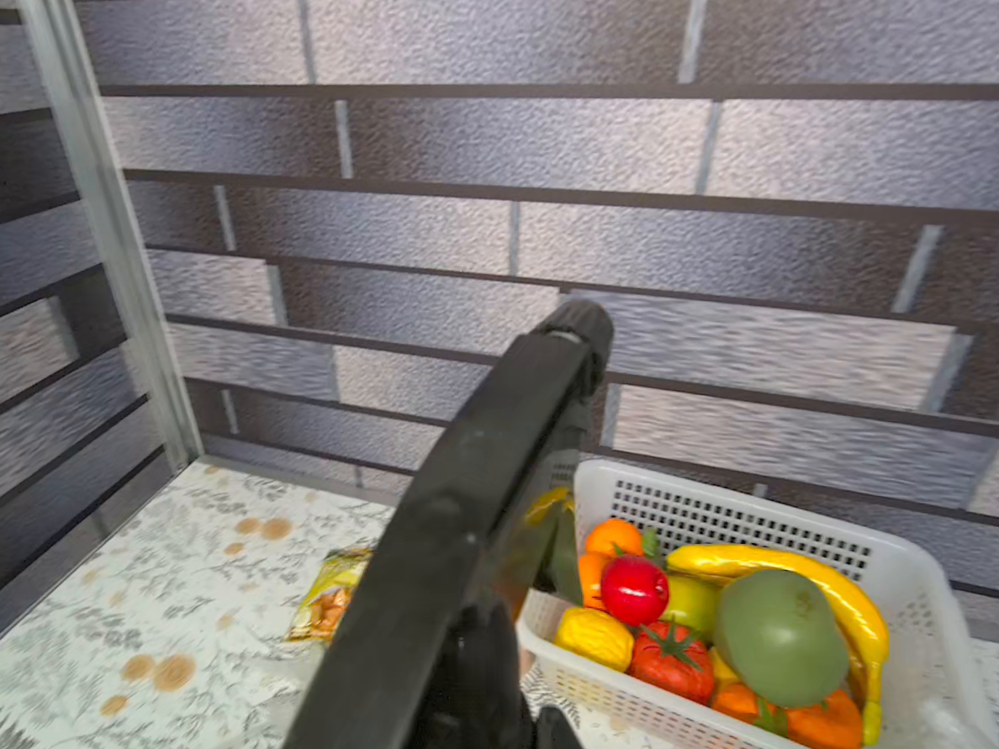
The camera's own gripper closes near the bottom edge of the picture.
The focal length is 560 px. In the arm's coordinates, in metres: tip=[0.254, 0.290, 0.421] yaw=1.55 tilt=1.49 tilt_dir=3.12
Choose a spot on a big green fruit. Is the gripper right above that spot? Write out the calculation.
Big green fruit: at (781, 644)
Where the gripper would land: (442, 742)
Error right in the picture ≈ 0.252 m
Error up in the picture ≈ 0.235 m
Picture right, in the arm's axes = (cos(yaw), sin(yaw)) = (cos(1.55), sin(1.55)) = (0.021, 1.000)
Picture up, in the arm's axes = (-sin(yaw), cos(yaw)) = (-1.000, 0.021)
Move = error right · picture right + error up · picture up = 0.252 · (0.021, 1.000) + 0.235 · (-1.000, 0.021) = (-0.230, 0.257) m
New position = tip + move = (0.254, 0.290) + (-0.230, 0.257) = (0.024, 0.547) m
Distance to move = √((-0.230)² + 0.257²) = 0.345 m
Lined up (within 0.02 m)? 0.345 ≥ 0.02, so no
